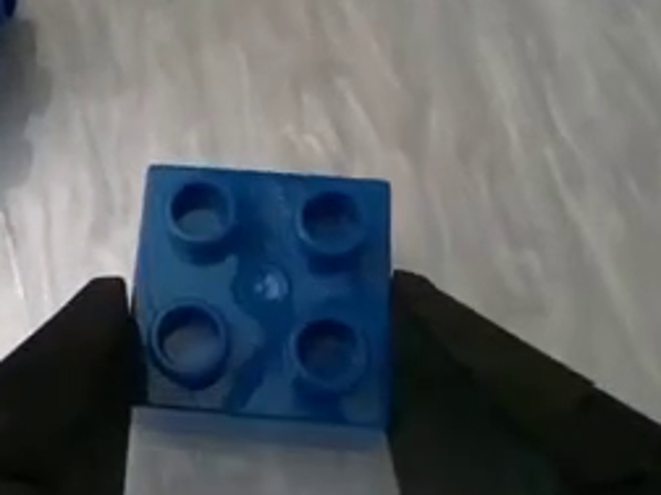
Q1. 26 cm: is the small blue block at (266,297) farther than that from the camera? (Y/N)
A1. N

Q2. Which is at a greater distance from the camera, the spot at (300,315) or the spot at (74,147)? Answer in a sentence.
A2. Of the pair the spot at (300,315) and the spot at (74,147), the one farther out is the spot at (74,147).

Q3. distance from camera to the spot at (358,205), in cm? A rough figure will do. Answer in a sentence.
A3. Measured from the camera, the spot at (358,205) is 11 cm away.

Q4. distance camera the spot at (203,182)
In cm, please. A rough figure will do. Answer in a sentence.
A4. Seen from the camera, the spot at (203,182) lies at a depth of 10 cm.

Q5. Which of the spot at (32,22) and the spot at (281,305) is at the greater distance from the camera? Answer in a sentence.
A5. Of the spot at (32,22) and the spot at (281,305), the more remote from the camera is the spot at (32,22).

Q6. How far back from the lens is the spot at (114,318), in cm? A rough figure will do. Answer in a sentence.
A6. The spot at (114,318) has a depth from the camera of 9 cm.

